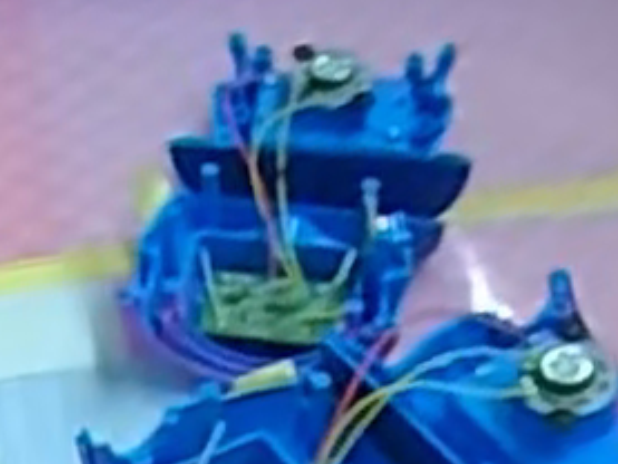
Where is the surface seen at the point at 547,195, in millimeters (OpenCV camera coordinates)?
(80, -12, 560)

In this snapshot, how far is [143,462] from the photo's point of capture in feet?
1.389

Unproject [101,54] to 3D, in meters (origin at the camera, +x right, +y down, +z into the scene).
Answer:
(-0.080, -0.069, 0.622)

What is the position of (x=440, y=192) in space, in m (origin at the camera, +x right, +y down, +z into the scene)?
(0.041, -0.012, 0.520)

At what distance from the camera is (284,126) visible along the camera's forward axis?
535 mm

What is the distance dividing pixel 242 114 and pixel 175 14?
94mm

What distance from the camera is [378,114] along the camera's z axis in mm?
549

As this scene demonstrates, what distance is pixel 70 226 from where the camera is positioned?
55.8 centimetres

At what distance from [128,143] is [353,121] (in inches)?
3.47

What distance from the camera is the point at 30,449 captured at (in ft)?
1.514

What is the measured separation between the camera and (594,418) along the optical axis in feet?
1.429

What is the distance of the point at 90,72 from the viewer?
0.607 meters

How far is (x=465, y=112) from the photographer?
1.865ft

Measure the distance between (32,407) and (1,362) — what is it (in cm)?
2.1

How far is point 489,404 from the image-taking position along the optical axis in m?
0.438
